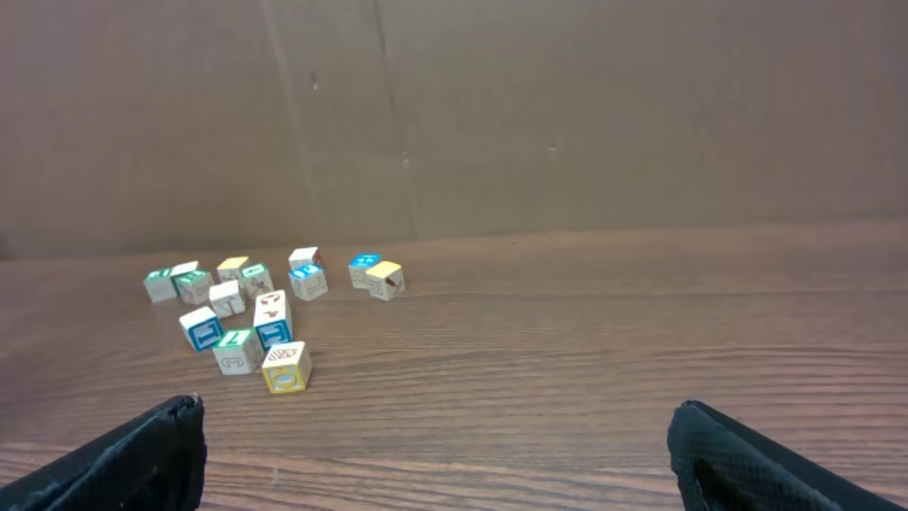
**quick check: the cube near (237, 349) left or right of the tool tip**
My answer: left.

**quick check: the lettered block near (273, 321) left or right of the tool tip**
My answer: left.

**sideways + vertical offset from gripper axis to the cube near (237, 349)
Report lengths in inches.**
The alignment correction needed for the cube near (237, 349) in the gripper's frame is 7.5 in to the left and 7.0 in down.

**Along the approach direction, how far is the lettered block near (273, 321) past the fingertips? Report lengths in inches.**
Something like 11.8 in.

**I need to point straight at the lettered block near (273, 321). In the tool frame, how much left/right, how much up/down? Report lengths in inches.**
You'd move 6.8 in to the left and 6.7 in down.

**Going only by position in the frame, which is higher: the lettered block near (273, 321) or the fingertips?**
The lettered block near (273, 321) is higher in the frame.

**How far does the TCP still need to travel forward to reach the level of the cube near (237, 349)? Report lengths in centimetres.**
Something like 26.4 cm.

